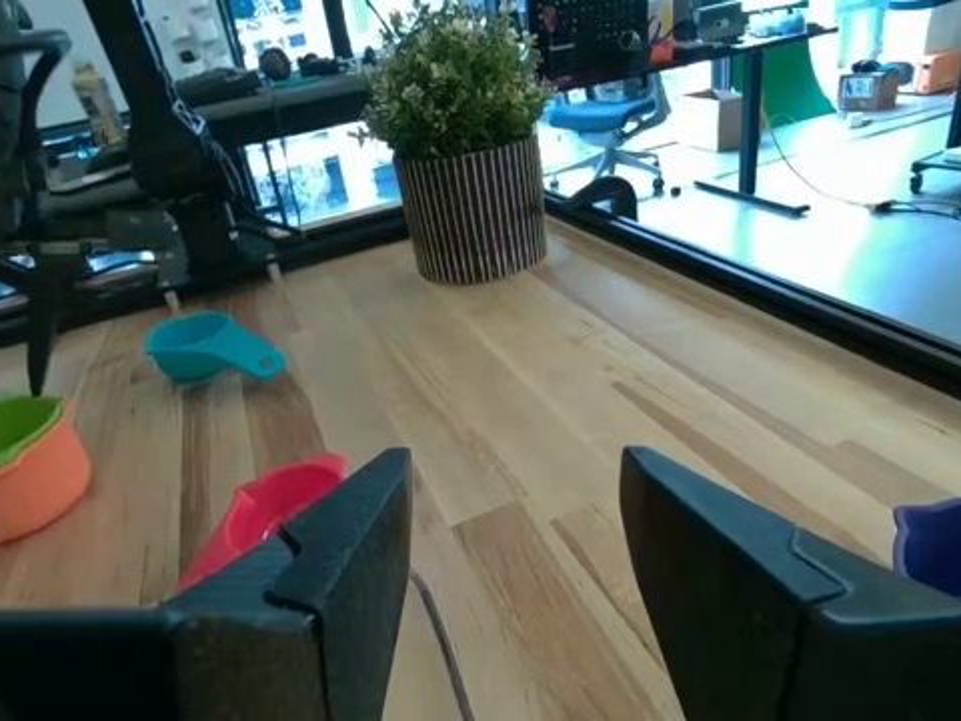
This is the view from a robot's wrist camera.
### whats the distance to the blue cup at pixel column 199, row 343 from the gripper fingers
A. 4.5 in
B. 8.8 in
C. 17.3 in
C.

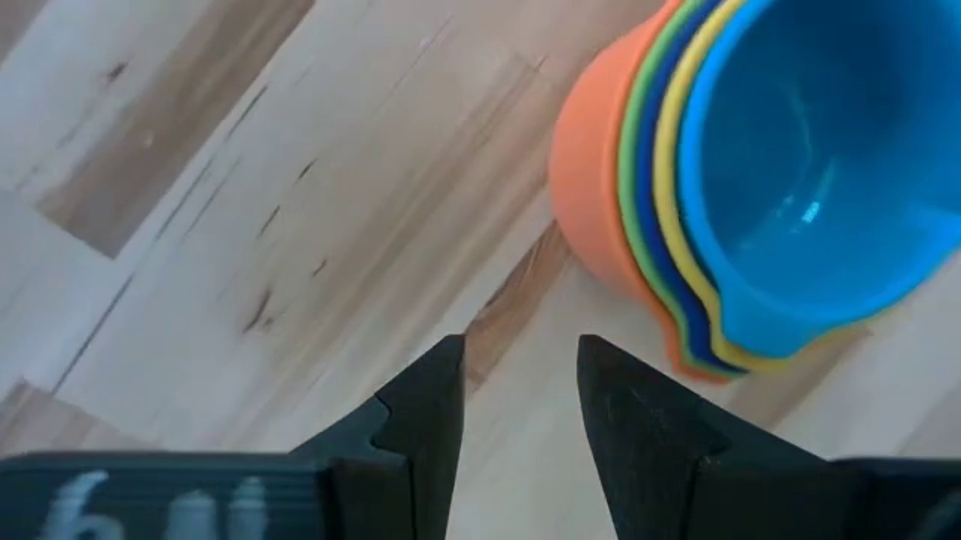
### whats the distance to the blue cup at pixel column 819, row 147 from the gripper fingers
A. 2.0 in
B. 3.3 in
B.

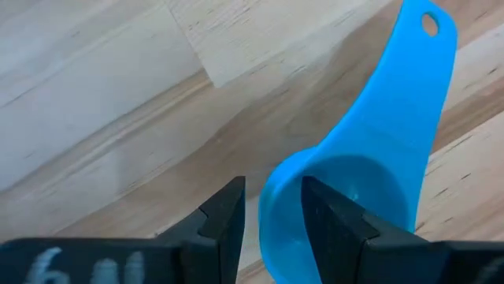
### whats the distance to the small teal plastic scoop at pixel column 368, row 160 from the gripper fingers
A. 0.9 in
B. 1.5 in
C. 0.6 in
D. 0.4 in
B.

